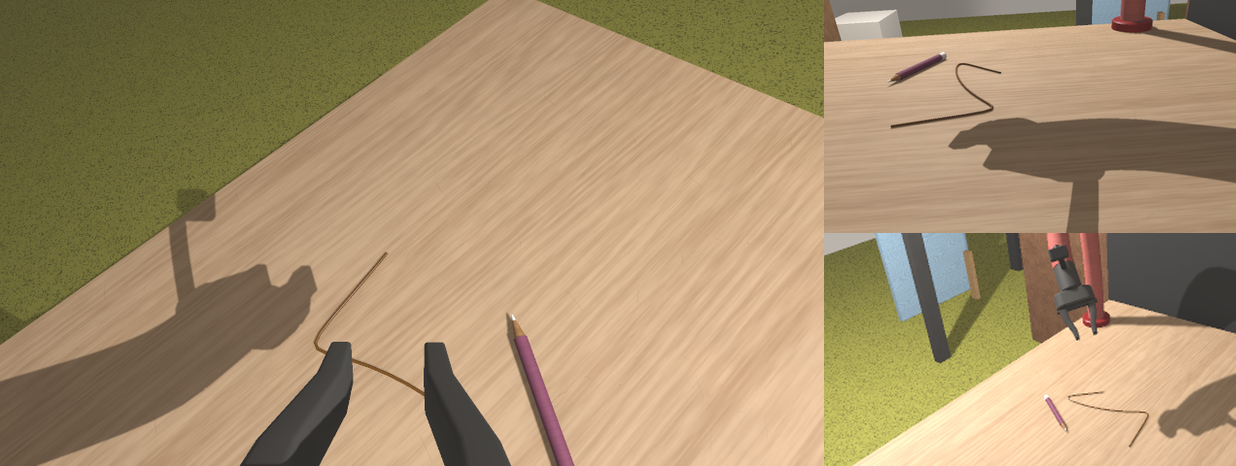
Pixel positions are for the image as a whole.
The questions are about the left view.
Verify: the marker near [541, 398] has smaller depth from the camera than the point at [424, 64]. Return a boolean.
True
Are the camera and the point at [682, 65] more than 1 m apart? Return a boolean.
False
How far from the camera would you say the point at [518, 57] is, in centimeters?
About 55.1 cm.
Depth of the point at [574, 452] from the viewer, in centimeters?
About 31.2 cm.
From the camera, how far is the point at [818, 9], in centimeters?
About 144.3 cm.
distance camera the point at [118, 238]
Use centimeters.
About 148.4 cm.
